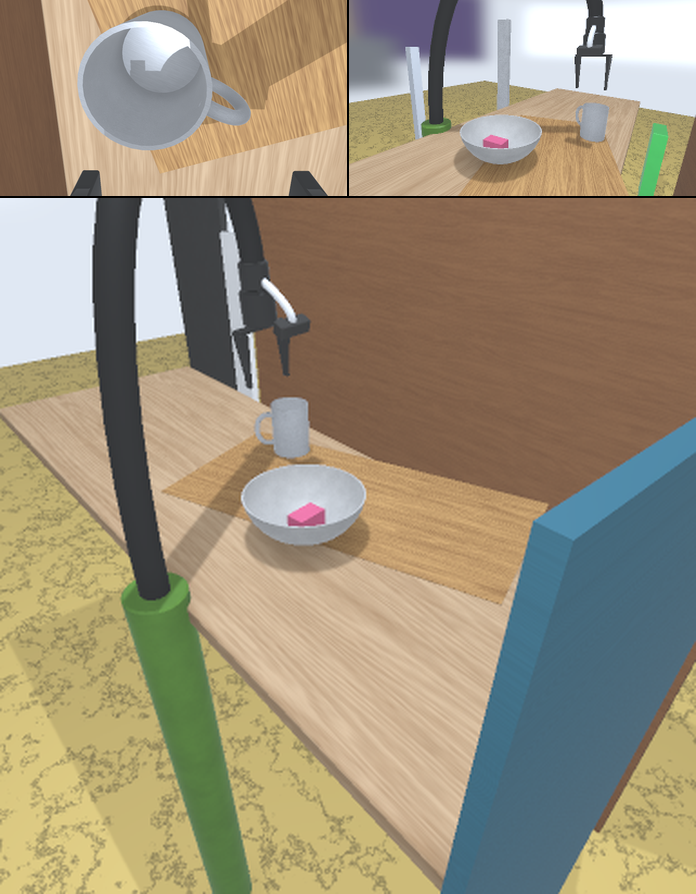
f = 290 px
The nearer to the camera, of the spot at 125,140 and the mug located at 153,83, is the spot at 125,140.
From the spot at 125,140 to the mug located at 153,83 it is 9.5 cm.
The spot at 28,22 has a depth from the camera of 66.6 cm.
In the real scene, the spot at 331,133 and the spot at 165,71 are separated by 16.5 cm, point to point.
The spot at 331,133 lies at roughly 27.0 cm from the camera.
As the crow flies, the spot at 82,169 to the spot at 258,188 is 18.2 cm.
